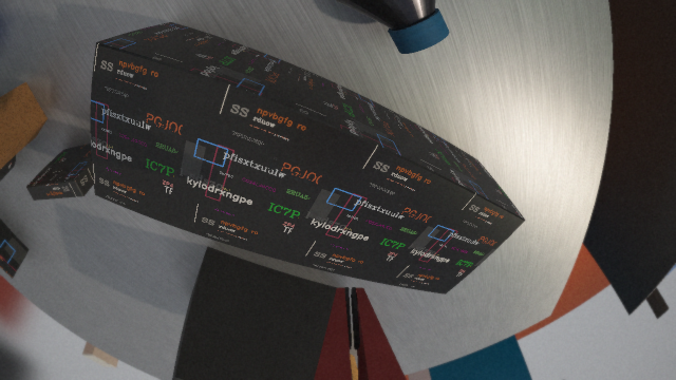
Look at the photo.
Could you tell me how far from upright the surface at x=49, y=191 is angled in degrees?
90 deg.
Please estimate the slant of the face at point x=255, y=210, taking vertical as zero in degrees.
90 deg.
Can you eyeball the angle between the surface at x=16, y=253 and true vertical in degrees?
0 deg.
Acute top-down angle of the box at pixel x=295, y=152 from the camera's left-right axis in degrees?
27 deg.
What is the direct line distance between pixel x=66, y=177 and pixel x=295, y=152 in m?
0.172 m.
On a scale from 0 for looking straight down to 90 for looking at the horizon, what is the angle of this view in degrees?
38 deg.
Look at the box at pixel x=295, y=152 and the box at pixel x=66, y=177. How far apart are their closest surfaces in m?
0.035 m.
